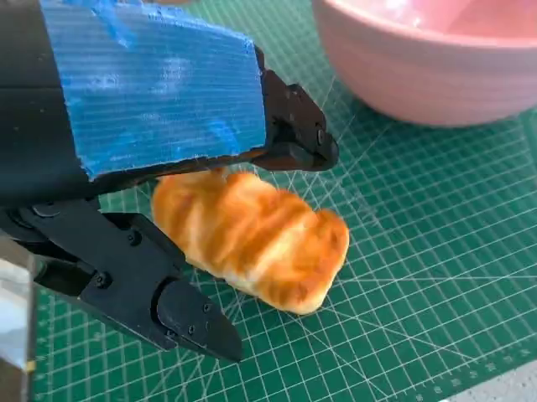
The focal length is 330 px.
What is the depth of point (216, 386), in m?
0.162
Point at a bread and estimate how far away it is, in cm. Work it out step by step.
Location: (252, 239)
Edge pixels: (155, 188), (336, 275)
Apparent size = √((336 − 155)² + (275 − 188)²) = 201 px
Real size ≈ 10.4 cm
Distance = focal length × real size / apparent size = 330 × 10.4 / 201 = 17.1 cm
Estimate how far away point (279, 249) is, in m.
0.157
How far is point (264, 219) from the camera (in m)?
0.163
